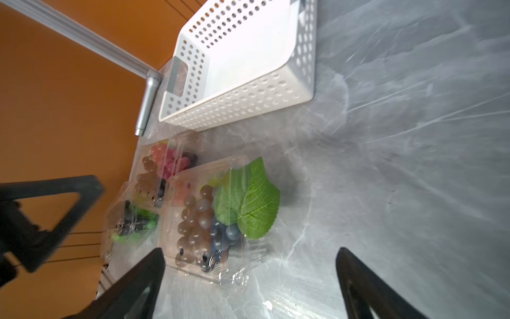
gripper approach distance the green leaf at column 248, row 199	9.1 centimetres
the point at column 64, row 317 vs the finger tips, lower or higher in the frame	lower
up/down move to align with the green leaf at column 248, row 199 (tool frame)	3.8 centimetres down
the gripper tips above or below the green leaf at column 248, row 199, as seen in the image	below
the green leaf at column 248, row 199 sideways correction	0.2 centimetres to the left
